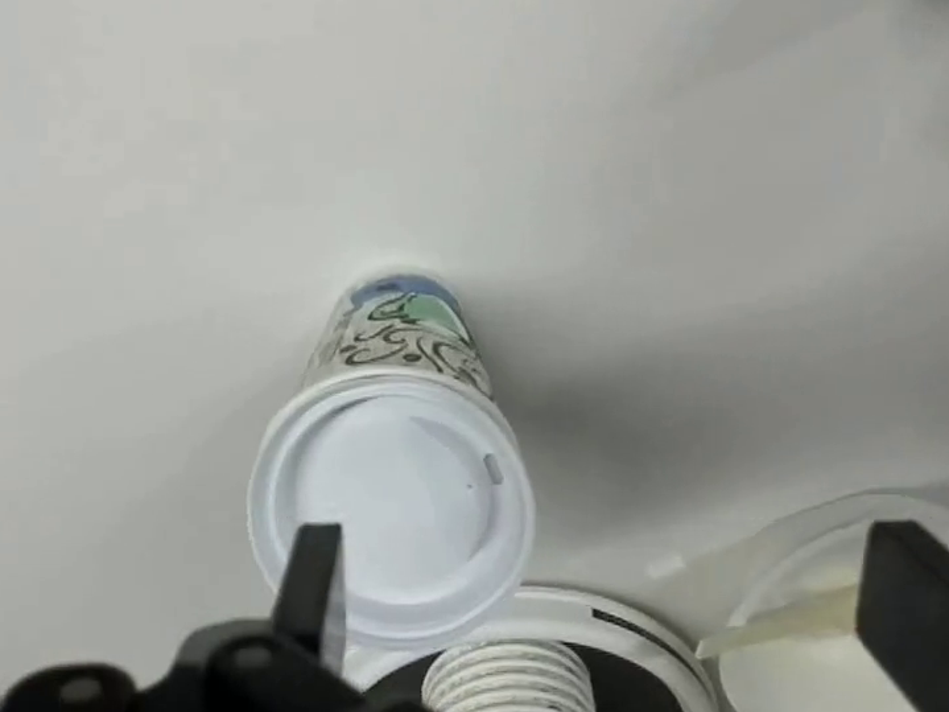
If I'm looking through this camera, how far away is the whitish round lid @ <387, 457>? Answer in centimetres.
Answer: 31.3 centimetres.
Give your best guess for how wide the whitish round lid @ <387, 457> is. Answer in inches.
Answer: 3.6 inches.
